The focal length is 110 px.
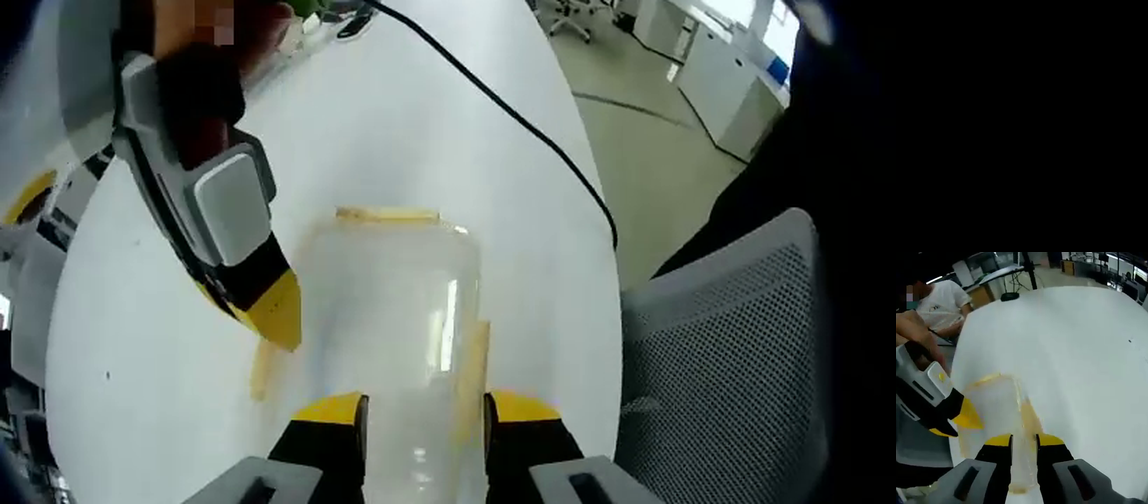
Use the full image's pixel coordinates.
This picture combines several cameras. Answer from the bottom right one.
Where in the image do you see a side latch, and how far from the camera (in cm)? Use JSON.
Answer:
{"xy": [1029, 417], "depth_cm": 19.9}

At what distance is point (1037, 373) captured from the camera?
23.6 centimetres

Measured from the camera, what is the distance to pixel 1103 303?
0.321 metres

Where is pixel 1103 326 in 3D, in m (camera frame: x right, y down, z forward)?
(0.258, -0.168, 0.257)

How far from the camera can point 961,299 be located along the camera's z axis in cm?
59.2

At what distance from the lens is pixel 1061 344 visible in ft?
0.842

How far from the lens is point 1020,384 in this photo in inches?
9.23

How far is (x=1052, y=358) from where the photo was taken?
9.60 inches

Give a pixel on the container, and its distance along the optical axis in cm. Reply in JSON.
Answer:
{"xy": [992, 409], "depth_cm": 22.4}

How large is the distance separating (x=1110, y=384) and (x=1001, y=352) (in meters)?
0.277

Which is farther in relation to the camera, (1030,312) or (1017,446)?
(1030,312)

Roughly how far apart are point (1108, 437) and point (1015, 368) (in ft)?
0.828

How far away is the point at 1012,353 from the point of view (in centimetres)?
27.8

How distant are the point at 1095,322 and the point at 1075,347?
0.150 metres

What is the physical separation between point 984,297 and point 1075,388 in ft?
6.052

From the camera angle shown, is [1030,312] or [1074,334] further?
[1030,312]

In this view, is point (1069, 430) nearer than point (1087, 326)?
Yes

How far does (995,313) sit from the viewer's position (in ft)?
1.353

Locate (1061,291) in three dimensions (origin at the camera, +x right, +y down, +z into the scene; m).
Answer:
(0.198, -0.450, 0.418)
